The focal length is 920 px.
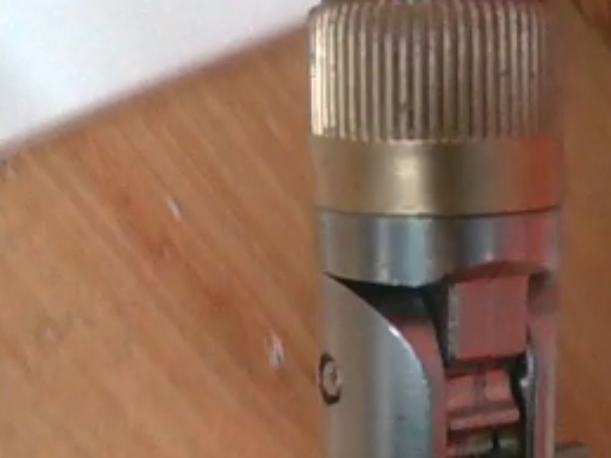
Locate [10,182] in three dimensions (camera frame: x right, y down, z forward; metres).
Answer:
(-0.056, -0.009, 0.187)

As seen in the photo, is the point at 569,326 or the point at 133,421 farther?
the point at 569,326

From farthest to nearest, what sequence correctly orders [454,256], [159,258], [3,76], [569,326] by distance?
[569,326], [159,258], [3,76], [454,256]

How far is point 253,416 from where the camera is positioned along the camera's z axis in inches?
7.81

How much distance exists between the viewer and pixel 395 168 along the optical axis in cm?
7.0

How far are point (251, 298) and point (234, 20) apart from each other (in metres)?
0.06

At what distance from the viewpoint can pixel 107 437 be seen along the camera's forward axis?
0.19 metres

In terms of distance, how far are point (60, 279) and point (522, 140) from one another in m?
0.14

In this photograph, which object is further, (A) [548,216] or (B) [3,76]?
(B) [3,76]

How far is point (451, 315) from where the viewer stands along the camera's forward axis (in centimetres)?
7.1

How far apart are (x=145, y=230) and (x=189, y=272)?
0.041ft

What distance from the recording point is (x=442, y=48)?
0.07m

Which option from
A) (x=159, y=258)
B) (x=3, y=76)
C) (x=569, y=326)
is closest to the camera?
(x=3, y=76)

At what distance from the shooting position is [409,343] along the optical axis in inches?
2.77

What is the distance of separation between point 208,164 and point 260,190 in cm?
1.3

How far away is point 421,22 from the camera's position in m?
0.07

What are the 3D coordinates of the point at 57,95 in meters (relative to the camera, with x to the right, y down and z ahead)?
(-0.045, -0.024, 0.177)

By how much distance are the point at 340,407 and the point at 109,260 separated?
12.5 centimetres

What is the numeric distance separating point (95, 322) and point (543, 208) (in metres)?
0.13

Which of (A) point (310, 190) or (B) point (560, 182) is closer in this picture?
(B) point (560, 182)

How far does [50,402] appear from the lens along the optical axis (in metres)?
0.18

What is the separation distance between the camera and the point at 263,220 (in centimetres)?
20.5

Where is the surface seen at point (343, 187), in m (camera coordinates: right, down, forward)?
(0.003, -0.003, 0.073)
